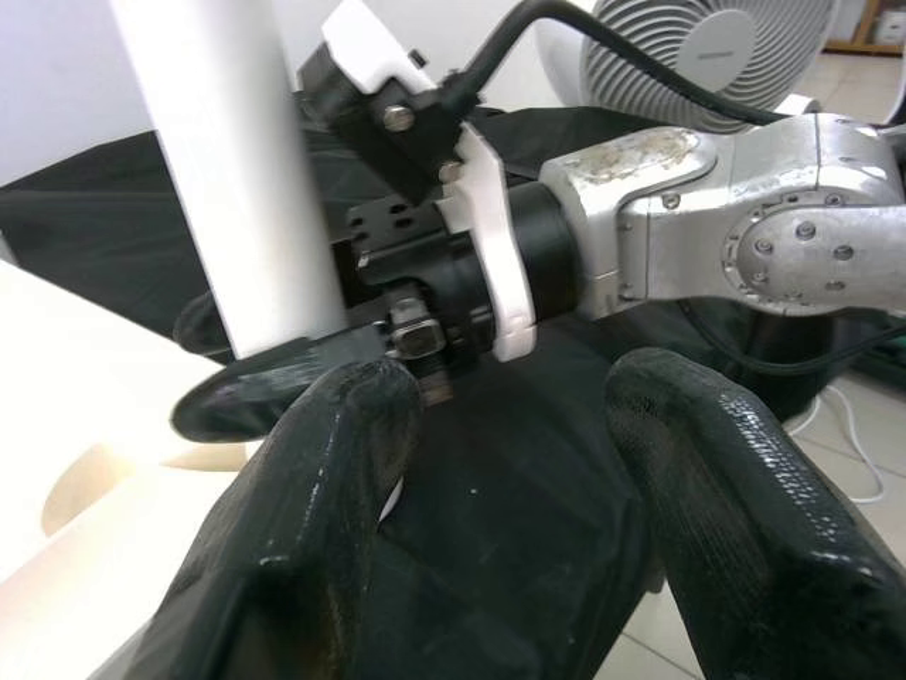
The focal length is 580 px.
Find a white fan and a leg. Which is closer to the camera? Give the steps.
White fan: pixel (722, 48), depth: about 48.6 cm
Leg: pixel (228, 157), depth: about 15.7 cm
Comparison: 15.7 < 48.6
Answer: leg
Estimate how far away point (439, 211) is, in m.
0.18
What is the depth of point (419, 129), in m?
0.15
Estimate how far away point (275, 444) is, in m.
0.07
